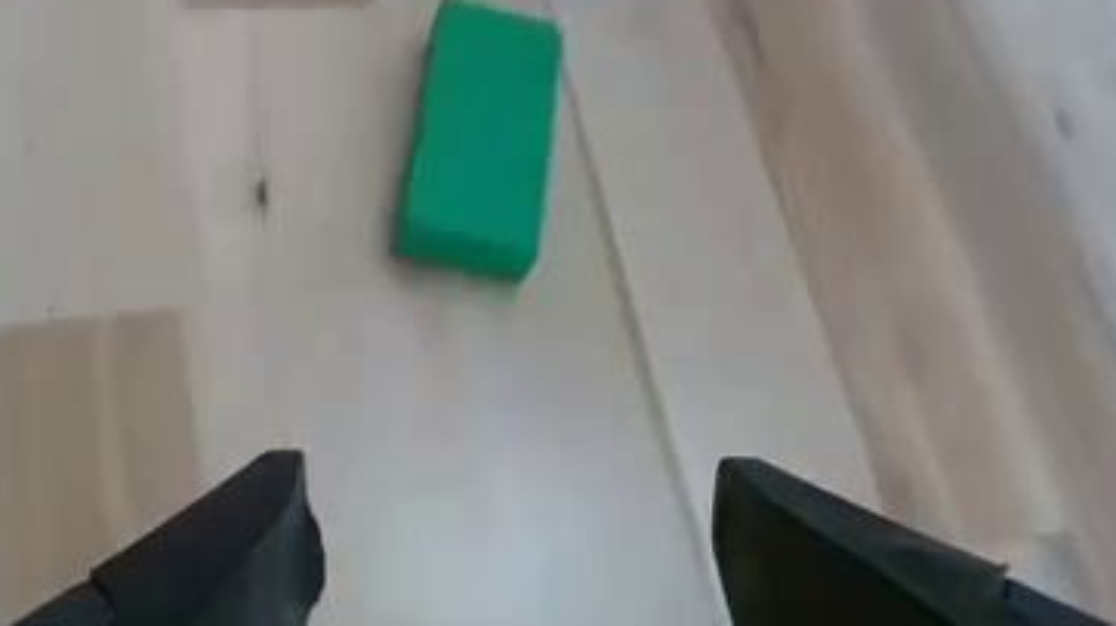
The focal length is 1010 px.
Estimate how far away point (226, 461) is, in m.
0.190
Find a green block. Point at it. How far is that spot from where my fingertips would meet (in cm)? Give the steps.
Where the fingertips would meet: pixel (523, 496), depth ≈ 10.9 cm
Green block: pixel (479, 174), depth ≈ 21.0 cm
Forward = object depth - fingertip depth = 21.0 - 10.9 = 10.1 cm
Right of the fingertips ≈ 0.1 cm
Down from the fingertips ≈ -5.0 cm
Straight-line distance = √(forward² + right² + down²) = √(10.1² + 0.1² + (-5.0)²) = 11.3 cm
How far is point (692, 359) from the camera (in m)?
0.217
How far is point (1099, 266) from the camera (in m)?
0.249
